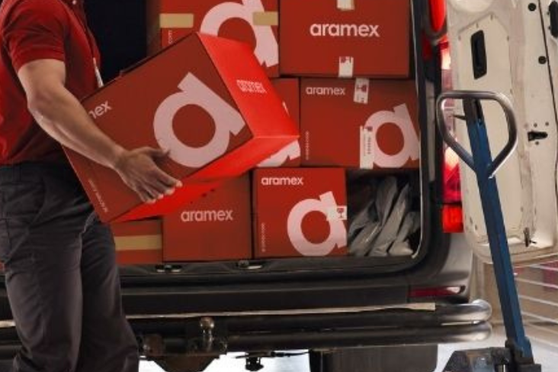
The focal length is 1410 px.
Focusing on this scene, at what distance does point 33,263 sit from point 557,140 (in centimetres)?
175

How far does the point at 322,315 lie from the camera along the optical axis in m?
4.57

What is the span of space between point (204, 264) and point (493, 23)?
4.14 feet

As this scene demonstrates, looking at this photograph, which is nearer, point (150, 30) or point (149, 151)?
point (149, 151)

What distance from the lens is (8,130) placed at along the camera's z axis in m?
3.92

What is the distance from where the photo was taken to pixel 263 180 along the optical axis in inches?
194

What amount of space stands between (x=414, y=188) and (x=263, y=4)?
86 centimetres

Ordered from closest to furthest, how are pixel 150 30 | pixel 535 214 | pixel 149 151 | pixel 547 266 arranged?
pixel 149 151, pixel 535 214, pixel 150 30, pixel 547 266

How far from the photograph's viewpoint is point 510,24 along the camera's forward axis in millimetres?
4505

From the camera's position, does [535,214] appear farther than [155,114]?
Yes

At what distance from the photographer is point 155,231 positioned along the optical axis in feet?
16.1

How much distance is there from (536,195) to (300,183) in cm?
86

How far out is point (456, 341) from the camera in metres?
4.53

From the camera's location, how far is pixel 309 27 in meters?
5.02

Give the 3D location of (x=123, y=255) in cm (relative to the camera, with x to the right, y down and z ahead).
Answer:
(-54, 24, 488)

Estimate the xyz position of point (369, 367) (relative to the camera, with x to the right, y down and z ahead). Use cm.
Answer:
(30, 60, 471)

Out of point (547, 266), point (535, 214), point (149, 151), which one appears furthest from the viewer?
point (547, 266)

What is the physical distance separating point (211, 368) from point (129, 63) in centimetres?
243

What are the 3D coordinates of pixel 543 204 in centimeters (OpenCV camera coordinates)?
(84, 6, 451)

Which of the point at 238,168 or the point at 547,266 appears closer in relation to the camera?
the point at 238,168

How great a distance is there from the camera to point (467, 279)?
15.6 feet

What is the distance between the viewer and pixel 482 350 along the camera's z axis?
374 centimetres

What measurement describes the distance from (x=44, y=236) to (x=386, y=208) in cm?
163
